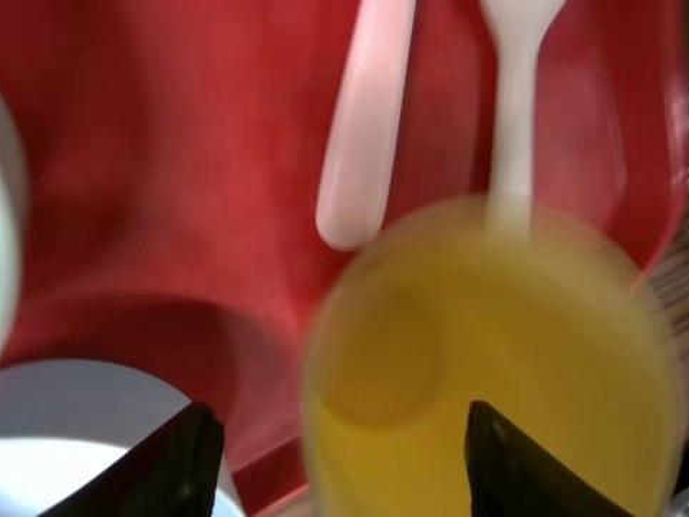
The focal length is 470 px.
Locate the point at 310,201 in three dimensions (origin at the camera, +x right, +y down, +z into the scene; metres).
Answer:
(-0.011, -0.018, 0.147)

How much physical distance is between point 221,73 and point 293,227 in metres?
0.05

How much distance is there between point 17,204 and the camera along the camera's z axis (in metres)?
0.12

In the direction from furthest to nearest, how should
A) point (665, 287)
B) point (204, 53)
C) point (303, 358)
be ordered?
1. point (665, 287)
2. point (303, 358)
3. point (204, 53)

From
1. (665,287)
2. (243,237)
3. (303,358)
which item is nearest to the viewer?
(243,237)

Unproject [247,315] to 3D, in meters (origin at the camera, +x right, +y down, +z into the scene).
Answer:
(-0.033, 0.019, 0.159)

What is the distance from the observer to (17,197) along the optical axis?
0.408 feet

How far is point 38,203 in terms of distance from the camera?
127 millimetres

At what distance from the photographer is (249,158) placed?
136mm

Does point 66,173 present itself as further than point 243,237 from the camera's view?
No

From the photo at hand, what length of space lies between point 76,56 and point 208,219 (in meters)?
0.05

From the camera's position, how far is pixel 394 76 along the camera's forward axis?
12.9 cm

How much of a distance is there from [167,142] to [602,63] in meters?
0.14

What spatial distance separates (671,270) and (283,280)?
18.5 cm

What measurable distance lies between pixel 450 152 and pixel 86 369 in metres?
0.13

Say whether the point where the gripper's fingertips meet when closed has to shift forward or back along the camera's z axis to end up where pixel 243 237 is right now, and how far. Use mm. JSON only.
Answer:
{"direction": "forward", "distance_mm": 51}

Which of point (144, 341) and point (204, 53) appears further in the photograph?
point (144, 341)

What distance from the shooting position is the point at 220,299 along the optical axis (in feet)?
0.50

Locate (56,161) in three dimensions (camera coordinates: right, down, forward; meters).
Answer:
(-0.077, -0.026, 0.124)

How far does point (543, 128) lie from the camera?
6.08 inches

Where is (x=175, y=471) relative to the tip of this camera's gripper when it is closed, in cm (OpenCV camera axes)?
(-2.6, 0.0, -2.2)

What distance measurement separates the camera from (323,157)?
141 millimetres

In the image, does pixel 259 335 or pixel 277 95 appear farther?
pixel 259 335

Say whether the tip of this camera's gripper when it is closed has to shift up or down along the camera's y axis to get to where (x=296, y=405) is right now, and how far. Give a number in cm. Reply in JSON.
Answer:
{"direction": "down", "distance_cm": 2.4}

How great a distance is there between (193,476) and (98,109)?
9.5cm

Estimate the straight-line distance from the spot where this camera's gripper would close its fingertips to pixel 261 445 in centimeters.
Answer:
10.6

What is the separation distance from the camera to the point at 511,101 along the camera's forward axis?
0.468 ft
